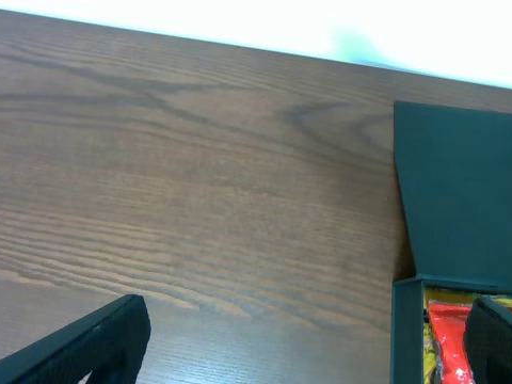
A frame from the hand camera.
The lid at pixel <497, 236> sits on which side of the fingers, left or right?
right
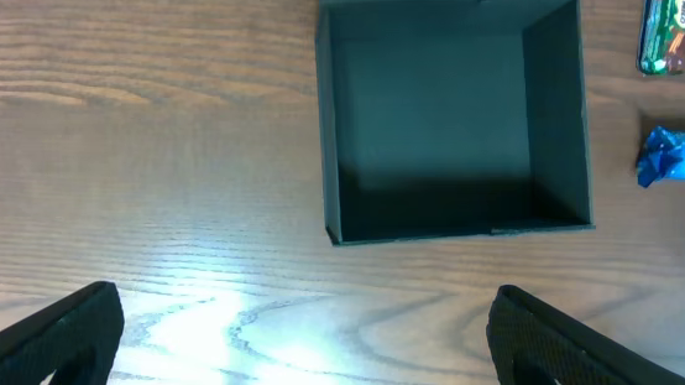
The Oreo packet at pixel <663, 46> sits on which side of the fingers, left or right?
right
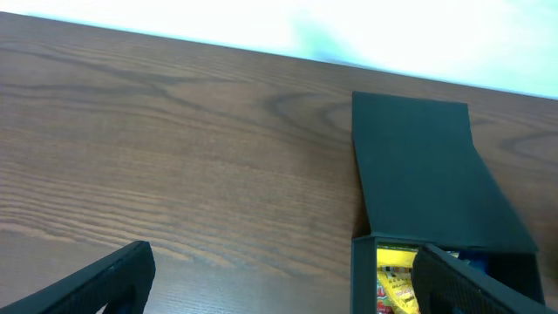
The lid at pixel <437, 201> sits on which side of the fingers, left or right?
right
